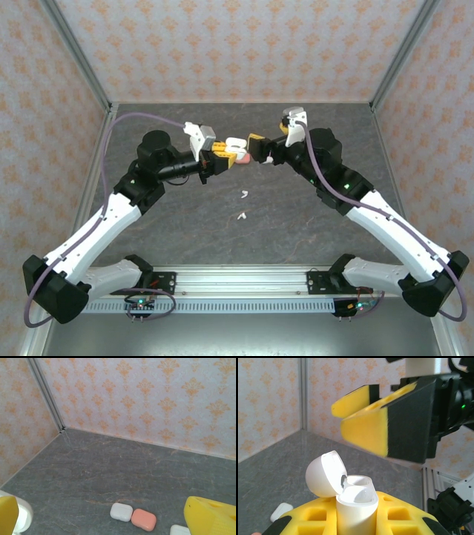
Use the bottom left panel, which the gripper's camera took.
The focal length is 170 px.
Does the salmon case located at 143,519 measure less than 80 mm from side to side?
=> Yes
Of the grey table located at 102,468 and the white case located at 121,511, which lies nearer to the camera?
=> The white case
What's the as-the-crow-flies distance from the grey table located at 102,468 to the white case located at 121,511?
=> 195 mm
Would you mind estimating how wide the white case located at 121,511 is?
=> 59 mm
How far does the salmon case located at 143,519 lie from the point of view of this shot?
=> 422 mm
